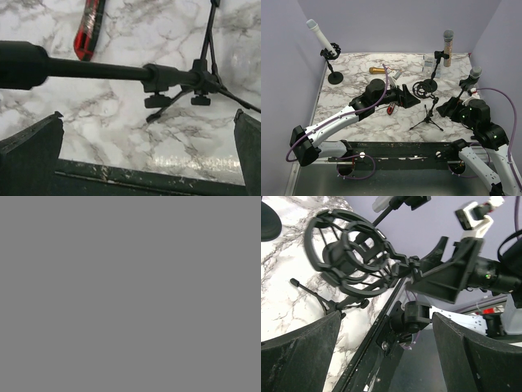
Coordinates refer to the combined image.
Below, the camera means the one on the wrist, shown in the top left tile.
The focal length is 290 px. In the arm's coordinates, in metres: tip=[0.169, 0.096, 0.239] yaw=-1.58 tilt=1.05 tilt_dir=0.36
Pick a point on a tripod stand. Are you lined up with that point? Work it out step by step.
Tripod stand: pixel (201, 81)
Where the gripper would land if lowered straight down: (255, 108)
Offset right in the image ≈ -0.038 m
Offset up in the image ≈ 0.031 m
Image right, in the arm's axes = (cos(yaw), sin(yaw)) = (cos(-1.58), sin(-1.58)) = (-0.009, -1.000)
Image up, in the arm's axes = (-sin(yaw), cos(yaw)) = (1.000, -0.009)
Move = offset right * image right + offset up * image up = -0.038 * (-0.009, -1.000) + 0.031 * (1.000, -0.009) = (0.031, 0.038) m
New position = tip + move = (0.169, 0.096) + (0.031, 0.038) = (0.200, 0.134) m
Distance to move = sqrt(0.031^2 + 0.038^2) = 0.049 m
Lined up (within 0.02 m)? 0.049 >= 0.02, so no
